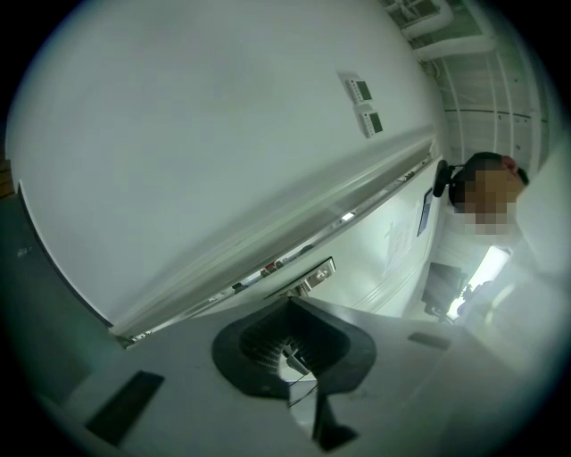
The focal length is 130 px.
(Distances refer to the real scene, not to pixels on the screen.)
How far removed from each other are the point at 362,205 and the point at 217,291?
0.50 metres

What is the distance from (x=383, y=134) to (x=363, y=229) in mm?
350

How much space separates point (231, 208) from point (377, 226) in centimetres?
49.4

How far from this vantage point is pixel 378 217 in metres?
0.43

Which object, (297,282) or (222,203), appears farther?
(297,282)

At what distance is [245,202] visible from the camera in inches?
12.08

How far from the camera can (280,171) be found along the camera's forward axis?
0.31 metres

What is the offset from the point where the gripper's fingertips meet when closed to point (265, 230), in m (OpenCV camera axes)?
(-0.059, -0.053, 0.221)

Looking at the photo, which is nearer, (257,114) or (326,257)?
(257,114)

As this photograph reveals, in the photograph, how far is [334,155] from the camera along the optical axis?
0.33 m

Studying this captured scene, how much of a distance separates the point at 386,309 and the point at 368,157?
1415mm

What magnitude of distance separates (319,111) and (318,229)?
322mm

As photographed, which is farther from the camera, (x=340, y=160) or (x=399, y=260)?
(x=399, y=260)

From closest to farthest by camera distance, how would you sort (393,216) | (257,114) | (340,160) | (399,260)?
(257,114), (340,160), (393,216), (399,260)

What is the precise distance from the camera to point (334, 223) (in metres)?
0.37

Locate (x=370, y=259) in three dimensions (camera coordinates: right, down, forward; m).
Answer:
(0.363, 0.124, 0.517)

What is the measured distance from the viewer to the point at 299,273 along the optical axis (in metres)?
0.37

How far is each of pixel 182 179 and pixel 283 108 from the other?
0.926 ft

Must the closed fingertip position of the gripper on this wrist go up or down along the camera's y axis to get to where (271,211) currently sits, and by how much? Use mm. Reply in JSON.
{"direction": "up", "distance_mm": 99}

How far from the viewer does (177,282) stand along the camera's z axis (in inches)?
12.16

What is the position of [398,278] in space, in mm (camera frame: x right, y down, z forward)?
(839, 357, 804)

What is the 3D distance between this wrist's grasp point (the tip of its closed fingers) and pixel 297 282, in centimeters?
28.0

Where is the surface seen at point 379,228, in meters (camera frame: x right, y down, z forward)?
(0.358, -0.009, 0.456)

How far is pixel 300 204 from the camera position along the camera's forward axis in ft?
1.11

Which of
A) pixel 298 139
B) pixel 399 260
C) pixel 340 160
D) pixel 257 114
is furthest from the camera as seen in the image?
pixel 399 260

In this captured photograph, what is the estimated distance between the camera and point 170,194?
24.4 cm

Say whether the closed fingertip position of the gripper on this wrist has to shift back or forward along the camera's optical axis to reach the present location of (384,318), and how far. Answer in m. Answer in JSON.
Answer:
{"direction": "back", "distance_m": 0.048}
